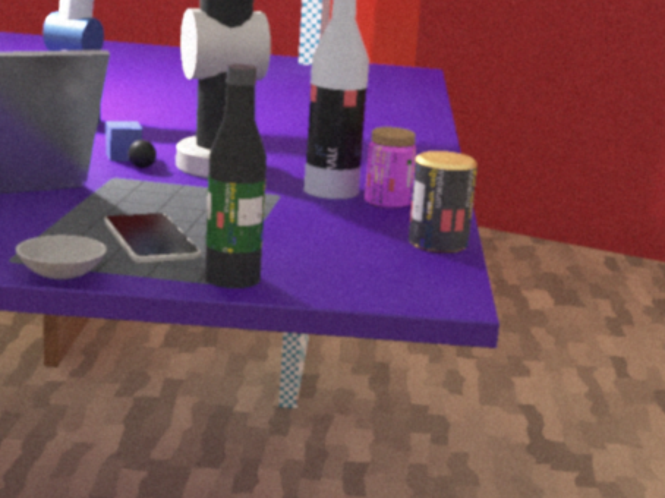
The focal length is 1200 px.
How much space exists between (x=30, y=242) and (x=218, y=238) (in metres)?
0.207

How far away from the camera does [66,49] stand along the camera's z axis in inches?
74.24

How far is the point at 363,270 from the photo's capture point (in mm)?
1365

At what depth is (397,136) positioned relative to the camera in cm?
157.2

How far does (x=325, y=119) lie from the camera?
160.5 centimetres

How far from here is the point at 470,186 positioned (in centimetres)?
142.6

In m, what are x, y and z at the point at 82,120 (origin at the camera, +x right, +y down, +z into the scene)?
(-0.313, -0.161, 1.531)

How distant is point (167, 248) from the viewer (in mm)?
1366

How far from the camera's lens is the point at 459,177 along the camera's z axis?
55.50 inches

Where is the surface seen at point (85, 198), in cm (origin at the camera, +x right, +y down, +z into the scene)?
(-31.5, -6.5, 155.8)

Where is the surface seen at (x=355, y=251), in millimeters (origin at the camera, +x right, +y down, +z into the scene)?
(27, 3, 1428)

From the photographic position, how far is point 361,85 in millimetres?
1602

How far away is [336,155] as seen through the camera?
1618mm
